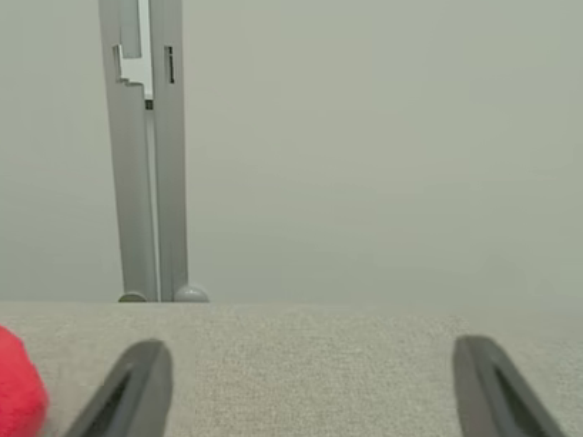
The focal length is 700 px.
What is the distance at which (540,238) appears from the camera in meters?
0.802

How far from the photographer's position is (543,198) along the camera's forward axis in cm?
78.7

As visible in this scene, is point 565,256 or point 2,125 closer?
point 2,125

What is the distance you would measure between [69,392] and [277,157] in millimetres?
443

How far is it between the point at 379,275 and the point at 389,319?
1.062ft

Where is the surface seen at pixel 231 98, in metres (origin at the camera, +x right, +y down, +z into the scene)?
(-0.062, -0.121, 0.745)

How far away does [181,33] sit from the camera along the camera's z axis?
2.375 ft

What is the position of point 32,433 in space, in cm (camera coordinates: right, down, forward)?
(-10.8, 9.0, 28.5)

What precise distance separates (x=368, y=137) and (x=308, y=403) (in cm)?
43.7

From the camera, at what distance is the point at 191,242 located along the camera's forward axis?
79.6 cm

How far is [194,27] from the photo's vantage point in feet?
2.373

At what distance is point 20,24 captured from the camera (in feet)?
2.311

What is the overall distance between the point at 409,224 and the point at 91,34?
385 millimetres

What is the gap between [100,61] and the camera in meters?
0.720

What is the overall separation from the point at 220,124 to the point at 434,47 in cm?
23.0

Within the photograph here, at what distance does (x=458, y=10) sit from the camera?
2.372 ft

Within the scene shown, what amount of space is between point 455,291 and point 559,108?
228 mm

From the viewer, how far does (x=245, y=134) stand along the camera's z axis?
75.7cm

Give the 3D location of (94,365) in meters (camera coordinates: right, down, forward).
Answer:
(-0.113, 0.084, 0.397)
